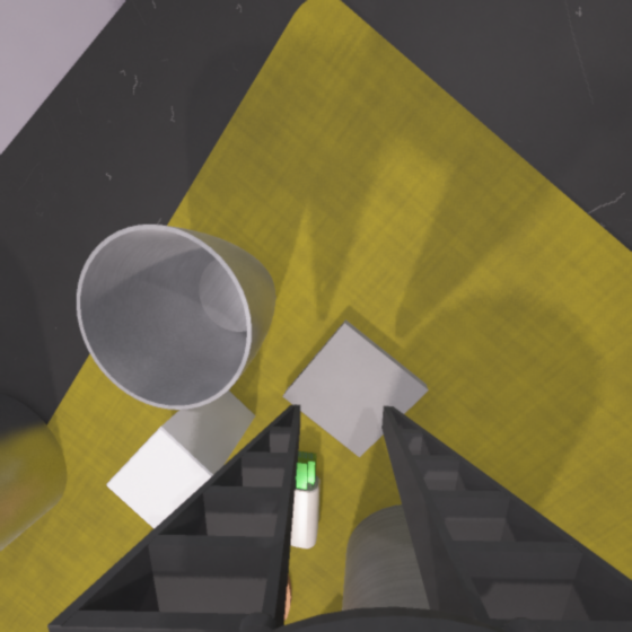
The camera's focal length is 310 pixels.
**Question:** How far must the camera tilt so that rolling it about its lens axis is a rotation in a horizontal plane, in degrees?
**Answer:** roughly 16 deg

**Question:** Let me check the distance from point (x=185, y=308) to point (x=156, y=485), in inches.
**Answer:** roughly 3 inches

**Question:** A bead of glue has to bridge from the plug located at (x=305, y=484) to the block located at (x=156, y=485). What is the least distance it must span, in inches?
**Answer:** roughly 1 inch

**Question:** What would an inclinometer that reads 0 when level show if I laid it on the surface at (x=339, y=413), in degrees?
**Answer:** roughly 0 deg

